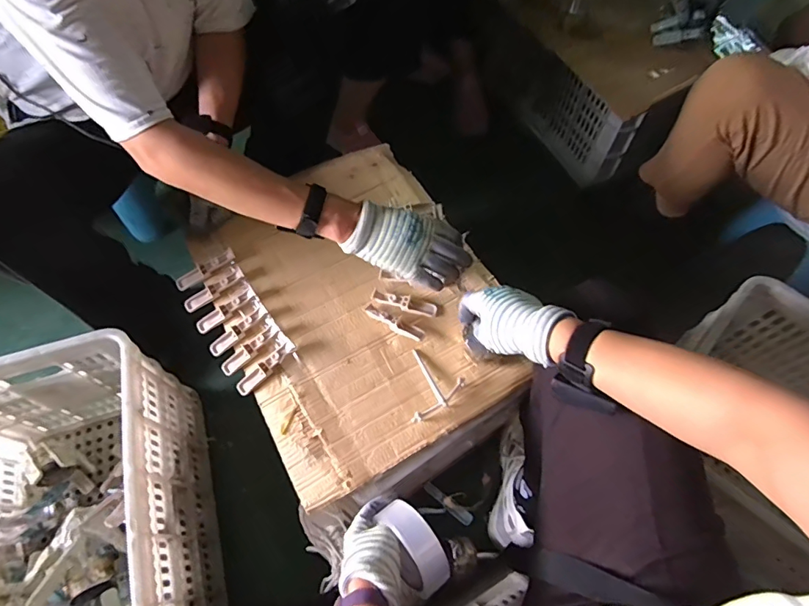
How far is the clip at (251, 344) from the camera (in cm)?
66.8
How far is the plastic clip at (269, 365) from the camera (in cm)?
65.9
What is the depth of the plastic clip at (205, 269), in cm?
73.2
